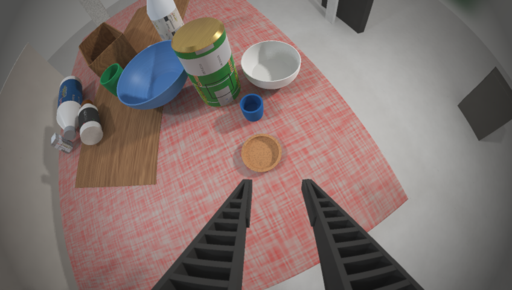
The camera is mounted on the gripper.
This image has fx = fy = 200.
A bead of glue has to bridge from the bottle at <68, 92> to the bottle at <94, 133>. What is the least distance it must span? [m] 0.005
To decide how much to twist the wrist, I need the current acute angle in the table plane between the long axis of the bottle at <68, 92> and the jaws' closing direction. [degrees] 54
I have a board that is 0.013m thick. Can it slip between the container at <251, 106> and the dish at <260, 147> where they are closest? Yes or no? Yes
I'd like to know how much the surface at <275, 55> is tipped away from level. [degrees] 53
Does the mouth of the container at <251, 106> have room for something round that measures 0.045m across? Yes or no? No
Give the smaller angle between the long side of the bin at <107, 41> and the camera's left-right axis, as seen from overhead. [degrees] 40
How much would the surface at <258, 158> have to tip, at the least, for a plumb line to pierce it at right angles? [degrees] 0
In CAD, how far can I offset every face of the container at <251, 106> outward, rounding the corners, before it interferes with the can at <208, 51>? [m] 0.021
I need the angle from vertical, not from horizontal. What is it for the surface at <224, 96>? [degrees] 0
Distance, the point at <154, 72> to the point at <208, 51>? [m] 0.199
